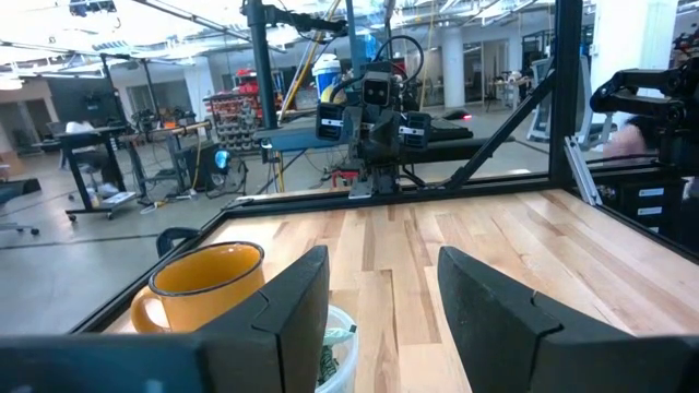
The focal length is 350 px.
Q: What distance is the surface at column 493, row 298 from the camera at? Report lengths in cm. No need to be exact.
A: Close to 7 cm.
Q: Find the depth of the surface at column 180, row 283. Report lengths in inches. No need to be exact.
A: Depth: 13 in.
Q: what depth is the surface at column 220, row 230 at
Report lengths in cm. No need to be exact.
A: The depth is 55 cm.
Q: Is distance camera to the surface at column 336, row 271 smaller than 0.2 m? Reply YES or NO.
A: NO
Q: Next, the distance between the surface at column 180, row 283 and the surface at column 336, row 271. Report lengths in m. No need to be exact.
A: 0.16 m
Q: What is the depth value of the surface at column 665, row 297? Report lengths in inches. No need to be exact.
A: The surface at column 665, row 297 sits about 12 in away.
